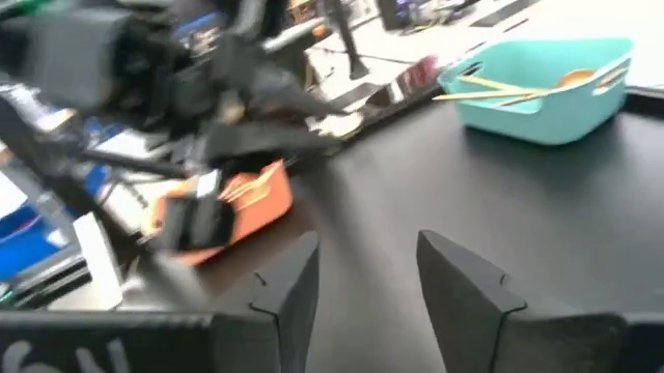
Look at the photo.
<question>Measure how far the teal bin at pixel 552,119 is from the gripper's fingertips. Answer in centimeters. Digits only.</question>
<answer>37.4</answer>
